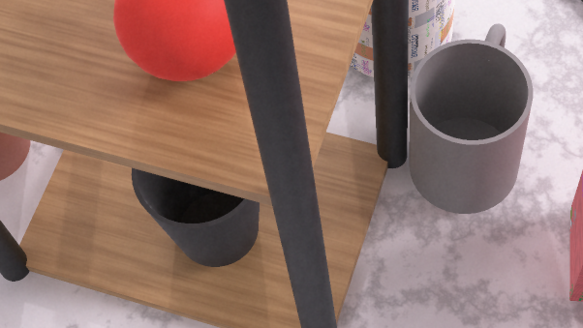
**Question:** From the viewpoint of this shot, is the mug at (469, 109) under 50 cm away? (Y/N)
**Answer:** N

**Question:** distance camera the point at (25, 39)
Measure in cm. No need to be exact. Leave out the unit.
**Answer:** 59

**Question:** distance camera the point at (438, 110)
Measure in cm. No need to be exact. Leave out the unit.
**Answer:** 80

